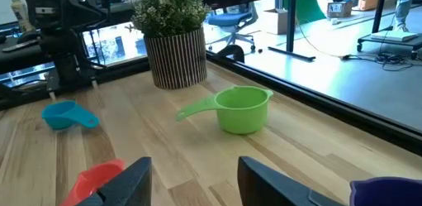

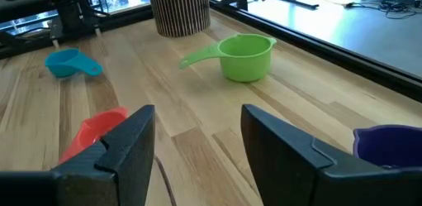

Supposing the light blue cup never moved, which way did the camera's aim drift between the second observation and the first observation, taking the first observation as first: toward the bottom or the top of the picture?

The bottom.

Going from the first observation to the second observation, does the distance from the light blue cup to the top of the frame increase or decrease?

Decrease.

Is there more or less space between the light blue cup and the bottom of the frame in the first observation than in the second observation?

Less.

